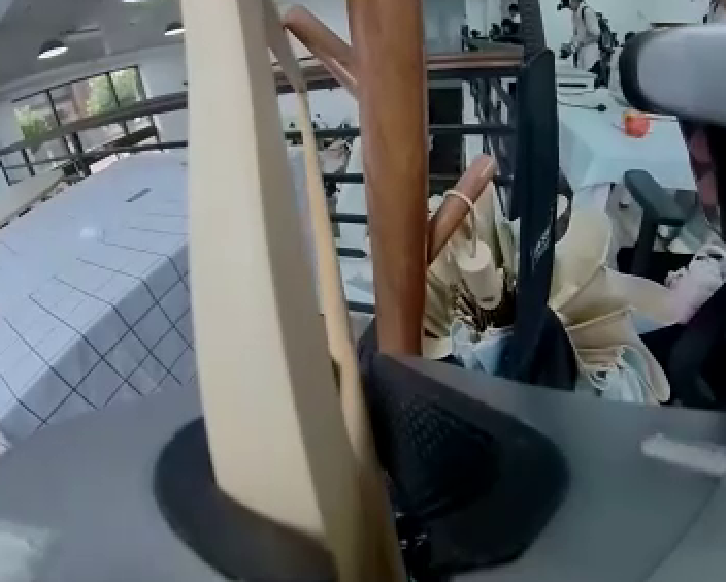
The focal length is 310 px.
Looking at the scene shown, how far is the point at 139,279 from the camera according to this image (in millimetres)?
468

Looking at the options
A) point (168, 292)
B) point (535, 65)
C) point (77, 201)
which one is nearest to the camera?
point (535, 65)

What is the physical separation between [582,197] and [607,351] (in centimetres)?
65.5

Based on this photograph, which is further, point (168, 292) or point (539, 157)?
point (168, 292)

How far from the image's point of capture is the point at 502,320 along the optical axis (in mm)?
331

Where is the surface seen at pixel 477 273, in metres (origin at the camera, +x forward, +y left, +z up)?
(0.253, -0.095, 0.012)

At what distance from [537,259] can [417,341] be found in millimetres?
108

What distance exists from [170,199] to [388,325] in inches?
30.10

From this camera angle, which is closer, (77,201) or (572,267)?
(572,267)

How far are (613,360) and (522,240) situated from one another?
0.201 meters

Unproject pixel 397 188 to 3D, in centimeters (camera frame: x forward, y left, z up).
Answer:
(14.2, -1.7, 4.8)

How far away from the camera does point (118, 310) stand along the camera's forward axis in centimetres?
43.0

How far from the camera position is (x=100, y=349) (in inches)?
15.93

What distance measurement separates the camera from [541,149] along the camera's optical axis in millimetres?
117

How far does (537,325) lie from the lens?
219 millimetres

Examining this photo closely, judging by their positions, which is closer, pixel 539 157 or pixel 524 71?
pixel 524 71

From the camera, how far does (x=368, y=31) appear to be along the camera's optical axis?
92mm

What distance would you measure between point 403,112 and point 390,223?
2.33 inches

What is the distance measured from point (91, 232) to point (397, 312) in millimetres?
814

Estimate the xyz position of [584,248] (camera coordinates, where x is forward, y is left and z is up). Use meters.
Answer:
(0.280, -0.224, 0.032)

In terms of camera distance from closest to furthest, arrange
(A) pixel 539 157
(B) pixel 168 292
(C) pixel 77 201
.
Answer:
(A) pixel 539 157 → (B) pixel 168 292 → (C) pixel 77 201

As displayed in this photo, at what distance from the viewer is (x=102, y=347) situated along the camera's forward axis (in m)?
0.408

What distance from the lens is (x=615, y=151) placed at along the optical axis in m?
0.666
